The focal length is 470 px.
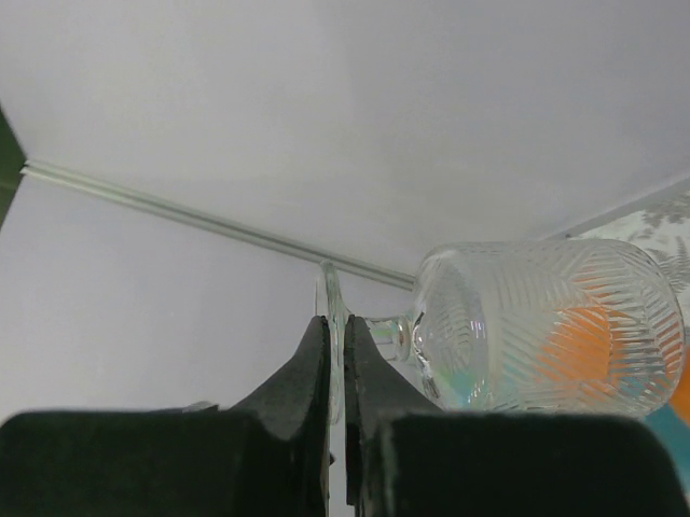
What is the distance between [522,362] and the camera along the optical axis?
13.9 centimetres

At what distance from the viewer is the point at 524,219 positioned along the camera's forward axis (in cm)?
78.3

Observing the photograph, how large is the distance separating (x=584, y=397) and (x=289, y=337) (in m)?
0.93

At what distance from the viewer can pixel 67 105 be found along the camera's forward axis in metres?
0.72

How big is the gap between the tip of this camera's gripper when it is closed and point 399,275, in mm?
1005

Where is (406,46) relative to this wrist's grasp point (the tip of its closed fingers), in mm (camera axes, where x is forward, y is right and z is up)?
(344, 67, 244)

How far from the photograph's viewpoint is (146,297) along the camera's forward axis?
3.137ft

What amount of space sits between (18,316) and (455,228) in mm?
840

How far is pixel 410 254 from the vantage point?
3.340 ft

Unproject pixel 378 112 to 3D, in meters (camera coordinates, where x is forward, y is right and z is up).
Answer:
(0.599, 0.043, 0.187)

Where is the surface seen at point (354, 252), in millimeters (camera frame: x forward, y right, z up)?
(1070, 21, 13)

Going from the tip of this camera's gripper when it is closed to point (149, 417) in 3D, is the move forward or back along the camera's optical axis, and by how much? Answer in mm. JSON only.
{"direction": "back", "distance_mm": 115}

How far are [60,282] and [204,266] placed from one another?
276mm

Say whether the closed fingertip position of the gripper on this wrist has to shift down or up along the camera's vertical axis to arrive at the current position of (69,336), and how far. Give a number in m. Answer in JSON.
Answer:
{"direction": "down", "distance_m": 0.132}

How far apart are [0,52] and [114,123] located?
0.17 metres

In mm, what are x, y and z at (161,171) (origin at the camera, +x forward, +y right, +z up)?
(870, -344, 162)

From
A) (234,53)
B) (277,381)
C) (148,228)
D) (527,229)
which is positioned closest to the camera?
(277,381)

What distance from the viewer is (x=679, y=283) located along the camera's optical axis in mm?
566

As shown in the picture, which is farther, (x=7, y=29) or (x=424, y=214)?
(x=424, y=214)

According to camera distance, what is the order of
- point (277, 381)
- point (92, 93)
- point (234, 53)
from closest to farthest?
point (277, 381) → point (234, 53) → point (92, 93)

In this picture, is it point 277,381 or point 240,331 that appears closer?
point 277,381

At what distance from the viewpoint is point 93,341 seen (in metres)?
0.90

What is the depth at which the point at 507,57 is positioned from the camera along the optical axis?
0.48 m

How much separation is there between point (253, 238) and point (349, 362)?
38.31 inches

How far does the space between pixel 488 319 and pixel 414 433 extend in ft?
0.37

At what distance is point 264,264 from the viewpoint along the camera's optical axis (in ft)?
3.47

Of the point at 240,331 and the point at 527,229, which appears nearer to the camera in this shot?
the point at 527,229
